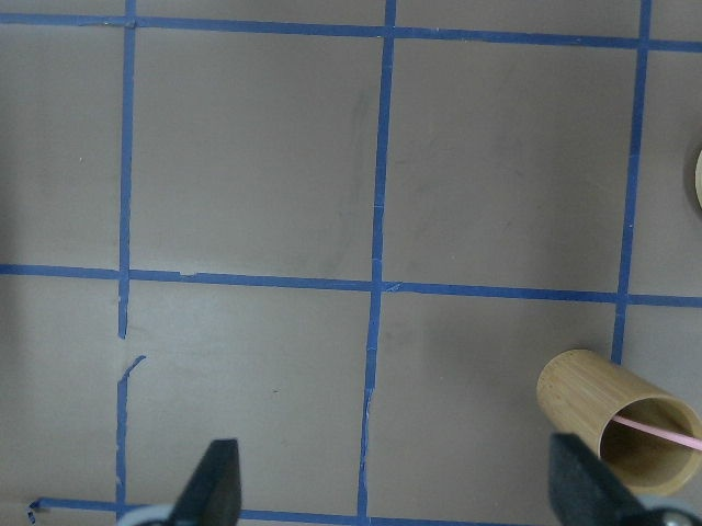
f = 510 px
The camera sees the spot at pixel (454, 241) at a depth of 19.2 in.
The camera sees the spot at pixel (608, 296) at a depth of 19.3 in.
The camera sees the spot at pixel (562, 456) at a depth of 5.4 in.
